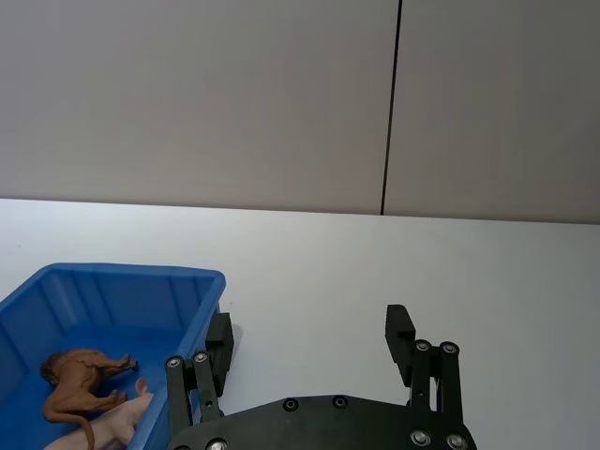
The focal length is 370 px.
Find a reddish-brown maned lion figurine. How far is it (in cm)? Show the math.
Pixel: (76, 370)
Endpoints: (58, 421), (102, 355)
Span in the image = sqrt((102 - 58)**2 + (421 - 355)**2) = 79 px
Physical span ~ 5.6 cm
Distance from the camera = focal length * physical span / span in the image = 370 * 5.6 / 79 = 26.2 cm
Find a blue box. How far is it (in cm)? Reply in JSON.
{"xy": [148, 313], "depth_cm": 35.7}
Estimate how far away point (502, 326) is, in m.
0.356
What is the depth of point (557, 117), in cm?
45.2
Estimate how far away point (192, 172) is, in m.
0.574
